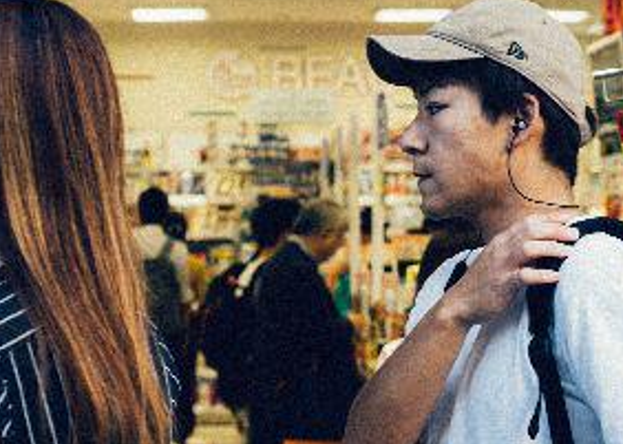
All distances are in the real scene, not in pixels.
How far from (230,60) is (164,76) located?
2.40 feet

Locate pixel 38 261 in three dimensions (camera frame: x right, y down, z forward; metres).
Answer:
(-0.27, 0.04, 1.59)

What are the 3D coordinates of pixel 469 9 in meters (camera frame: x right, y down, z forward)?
(0.20, -0.26, 2.02)

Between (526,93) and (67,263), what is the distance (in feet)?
2.16

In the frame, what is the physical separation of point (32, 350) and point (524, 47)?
748 mm

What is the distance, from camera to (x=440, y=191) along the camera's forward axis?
2.01 m

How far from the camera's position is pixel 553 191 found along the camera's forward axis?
79.4 inches

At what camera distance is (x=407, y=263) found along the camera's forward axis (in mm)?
8943

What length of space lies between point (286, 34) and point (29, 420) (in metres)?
16.1

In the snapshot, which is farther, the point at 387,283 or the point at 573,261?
the point at 387,283

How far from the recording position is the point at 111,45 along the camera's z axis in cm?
1728

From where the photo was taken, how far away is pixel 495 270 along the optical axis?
185 centimetres

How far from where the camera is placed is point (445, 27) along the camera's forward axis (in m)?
2.01

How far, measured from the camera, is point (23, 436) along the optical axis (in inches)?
60.6

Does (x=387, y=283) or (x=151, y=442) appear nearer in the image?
(x=151, y=442)

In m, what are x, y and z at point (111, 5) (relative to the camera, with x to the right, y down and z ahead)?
(-1.94, -2.10, 15.90)

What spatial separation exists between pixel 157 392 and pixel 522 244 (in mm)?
461

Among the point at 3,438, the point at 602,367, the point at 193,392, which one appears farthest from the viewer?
the point at 193,392

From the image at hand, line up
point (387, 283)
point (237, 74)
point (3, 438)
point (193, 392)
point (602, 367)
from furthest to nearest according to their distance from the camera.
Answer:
point (237, 74)
point (193, 392)
point (387, 283)
point (602, 367)
point (3, 438)

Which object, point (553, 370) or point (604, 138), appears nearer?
point (553, 370)

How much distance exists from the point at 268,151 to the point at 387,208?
287 inches

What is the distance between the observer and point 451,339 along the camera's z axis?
189cm

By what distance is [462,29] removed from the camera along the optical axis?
198 centimetres
